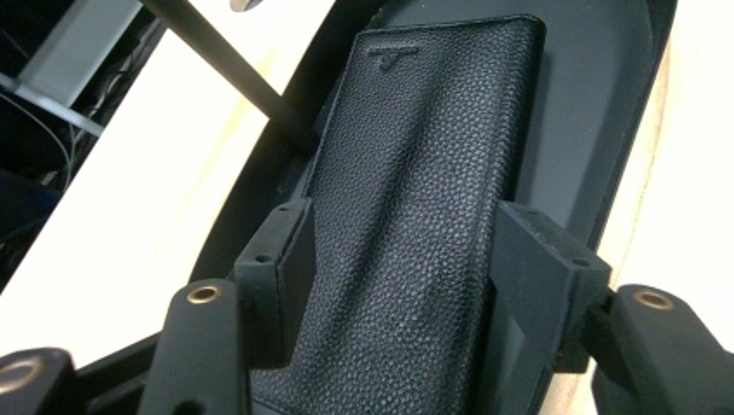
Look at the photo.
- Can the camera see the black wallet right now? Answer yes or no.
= Yes
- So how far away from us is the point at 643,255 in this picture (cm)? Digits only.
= 13.6
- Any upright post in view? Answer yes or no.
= Yes
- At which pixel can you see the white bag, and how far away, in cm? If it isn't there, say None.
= None
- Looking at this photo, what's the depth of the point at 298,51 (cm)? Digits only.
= 25.7
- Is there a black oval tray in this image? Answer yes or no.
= Yes
